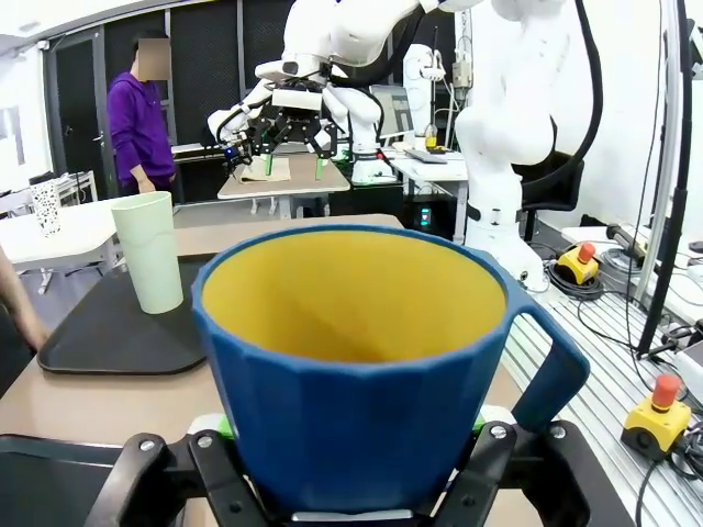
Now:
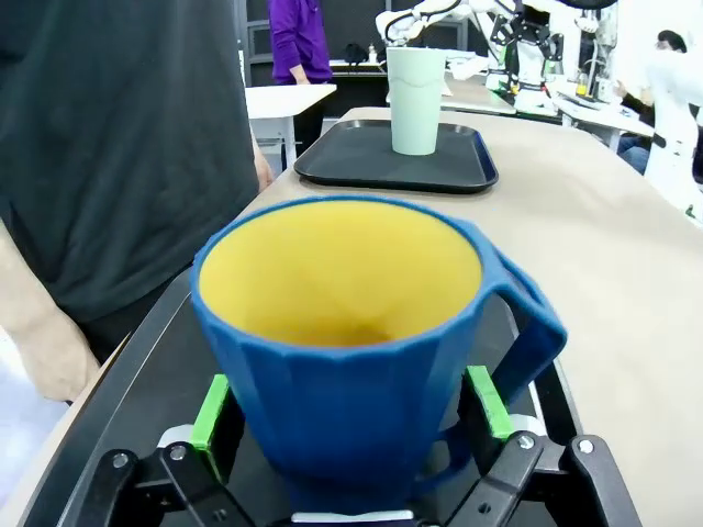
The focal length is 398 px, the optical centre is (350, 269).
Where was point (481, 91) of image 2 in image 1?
[323, 166]
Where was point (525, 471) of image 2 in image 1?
on the gripper
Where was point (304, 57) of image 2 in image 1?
[144, 155]
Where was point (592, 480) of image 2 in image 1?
on the gripper
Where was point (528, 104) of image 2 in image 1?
[365, 175]
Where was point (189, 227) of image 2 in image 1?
out of view
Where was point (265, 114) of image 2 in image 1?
[70, 251]
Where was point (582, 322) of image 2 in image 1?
out of view
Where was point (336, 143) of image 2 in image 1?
[93, 306]
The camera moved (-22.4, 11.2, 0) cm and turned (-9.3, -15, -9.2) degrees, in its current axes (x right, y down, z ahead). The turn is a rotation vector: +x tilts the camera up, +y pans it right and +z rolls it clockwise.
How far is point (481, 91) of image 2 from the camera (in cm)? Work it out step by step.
In image 1: (323, 166)
Lens distortion: too large to triangulate
Depth ≈ 206.1 cm
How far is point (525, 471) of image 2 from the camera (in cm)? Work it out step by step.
In image 1: it moves with the camera, so can't triangulate
Depth ≈ 7.9 cm
